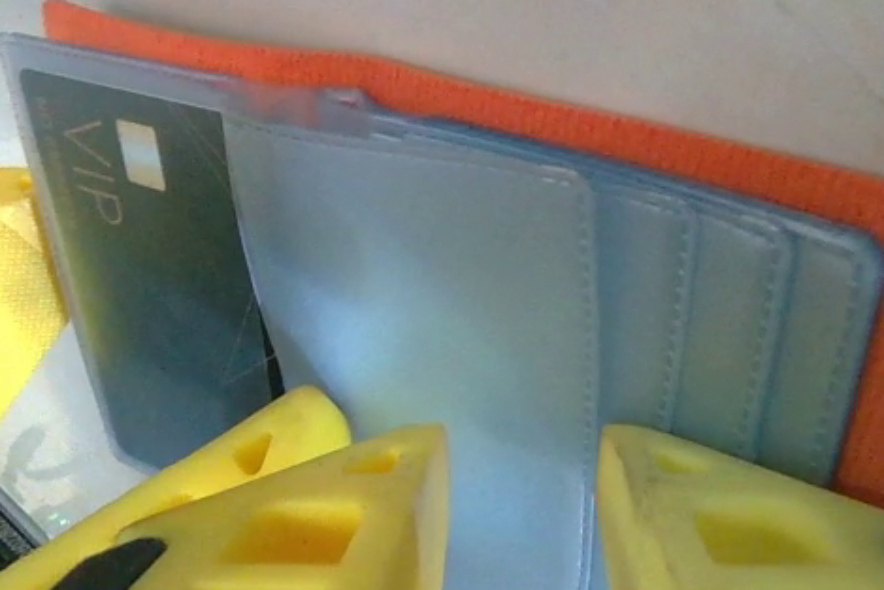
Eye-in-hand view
If the camera may only move in a straight line, which of the black vip card located at [168, 321] or the wallet located at [515, 270] is the shorter trip to bump?
a) the wallet
b) the black vip card
Answer: a)
If the camera's near clipping plane were pushed steadily outward, which of the black vip card located at [168, 321] or the wallet located at [515, 270] would get clipped first?
a) the wallet
b) the black vip card
Answer: a)
Seen from the camera, does reaching the black vip card located at [168, 321] from its right put the hand between the wallet located at [515, 270] and the black vip card located at [168, 321]?
a) yes
b) no
Answer: a)
If you stood in front of the camera looking at it, would the black vip card located at [168, 321] be on your left?
a) no
b) yes
Answer: a)
